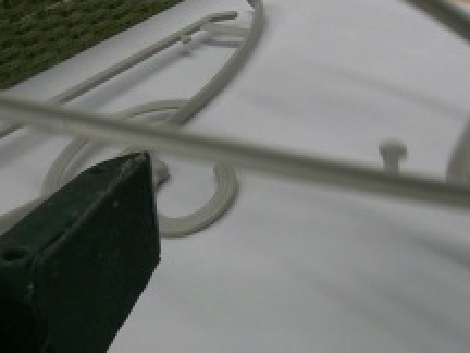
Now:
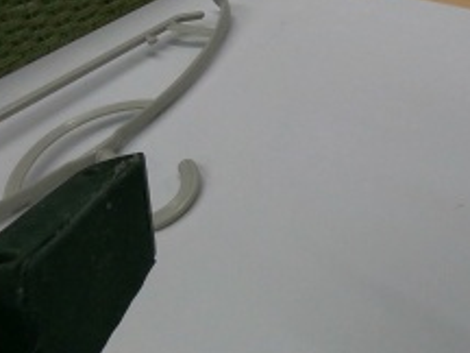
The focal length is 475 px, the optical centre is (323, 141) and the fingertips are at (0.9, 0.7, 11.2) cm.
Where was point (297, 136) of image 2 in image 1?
[333, 139]
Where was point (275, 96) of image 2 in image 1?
[310, 99]
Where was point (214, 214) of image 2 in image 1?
[250, 218]
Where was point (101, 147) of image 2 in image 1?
[137, 146]
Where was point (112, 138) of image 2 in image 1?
[147, 137]
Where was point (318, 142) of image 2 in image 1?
[355, 146]
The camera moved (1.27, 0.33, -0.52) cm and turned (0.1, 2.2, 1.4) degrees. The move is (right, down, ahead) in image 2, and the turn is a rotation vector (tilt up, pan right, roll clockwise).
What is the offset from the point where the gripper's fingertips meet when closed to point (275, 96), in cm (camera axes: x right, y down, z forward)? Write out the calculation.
In image 1: (310, 99)
Lens distortion: small
Without the rotation = (310, 99) rotated by (-0.1, -2.2, -1.4) degrees = (291, 100)
Disparity in x = 291 − 275 = 16 px
Pixels from centre = 291 − 323 = -32 px
Depth = (focal length × move right − pixels from centre × move ahead) / disparity = (475 × 1.27 − (-32) × (-0.52)) / 16 = (603.25 − 16.64) / 16 = 586.61 / 16 = 36.7 cm
Right of the camera = (x − centre x) × depth / focal length = (275 − 323) × 36.7 / 475 = -3.7 cm
Down from the camera = (y − centre y) × depth / focal length = (96 − 141) × 36.7 / 475 = -3.5 cm
From the fingertips = (right, down, depth) − fingertips = (-3.7, -3.5, 36.7) − (0.9, 0.7, 11.2) = (-4.6, -4.2, 25.5) cm
Is that point where the fingertips would close? no
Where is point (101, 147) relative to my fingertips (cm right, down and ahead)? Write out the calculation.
In image 1: (137, 146)
Lens distortion: small, but the shift is too small to rely on once the turn is undone
Estimated depth ≈ 32.7 cm
Right of the camera = (x − centre x) × depth / focal length = (101 − 323) × 32.7 / 475 = -15.3 cm
Down from the camera = (y − centre y) × depth / focal length = (147 − 141) × 32.7 / 475 = 0.4 cm
From the fingertips = (right, down, depth) − fingertips = (-15.3, 0.4, 32.7) − (0.9, 0.7, 11.2) = (-16.2, -0.3, 21.5) cm
Is that point where the fingertips would close? no
